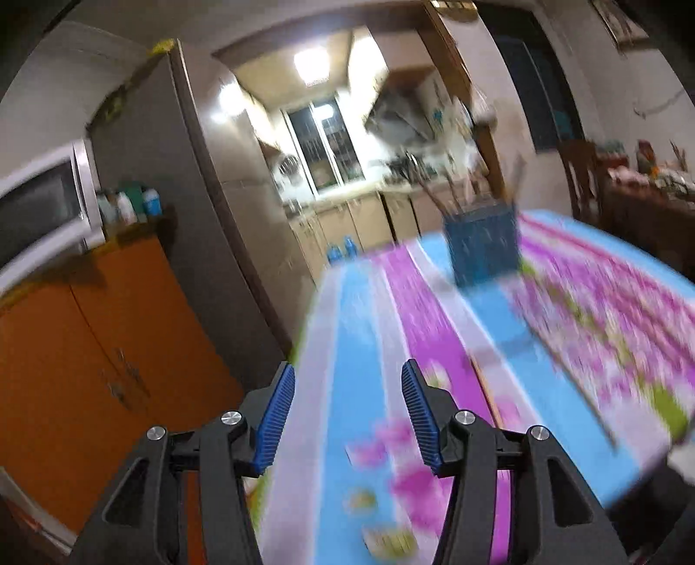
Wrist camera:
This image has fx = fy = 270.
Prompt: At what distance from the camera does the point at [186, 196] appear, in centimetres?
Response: about 76.5 cm

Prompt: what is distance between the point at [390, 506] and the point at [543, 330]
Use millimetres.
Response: about 290 mm

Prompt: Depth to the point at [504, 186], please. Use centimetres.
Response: about 136.7 cm

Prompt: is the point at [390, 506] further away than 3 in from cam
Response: yes

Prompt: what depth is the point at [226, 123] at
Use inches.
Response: about 33.1 in

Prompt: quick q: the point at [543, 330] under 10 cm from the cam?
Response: no

